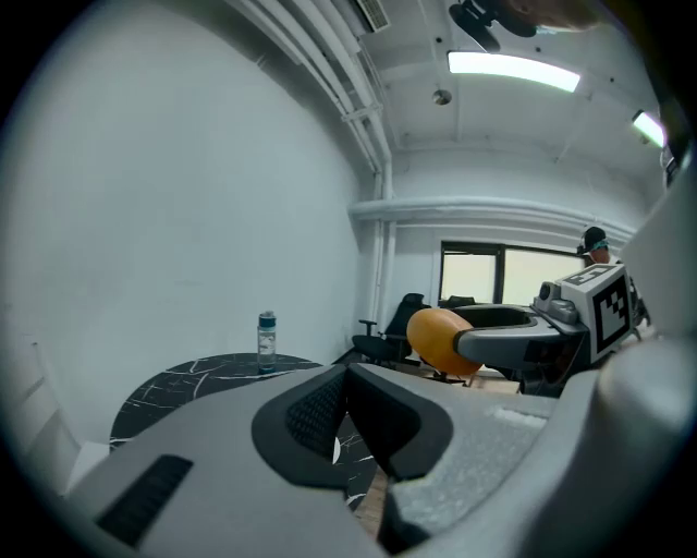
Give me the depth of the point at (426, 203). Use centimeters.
161.5 cm
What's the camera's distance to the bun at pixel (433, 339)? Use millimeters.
149 mm
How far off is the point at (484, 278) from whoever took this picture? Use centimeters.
196.6 cm
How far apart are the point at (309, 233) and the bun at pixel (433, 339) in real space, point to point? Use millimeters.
1387 mm
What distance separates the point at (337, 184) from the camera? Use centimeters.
172.0 cm
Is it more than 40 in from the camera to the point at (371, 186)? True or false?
True
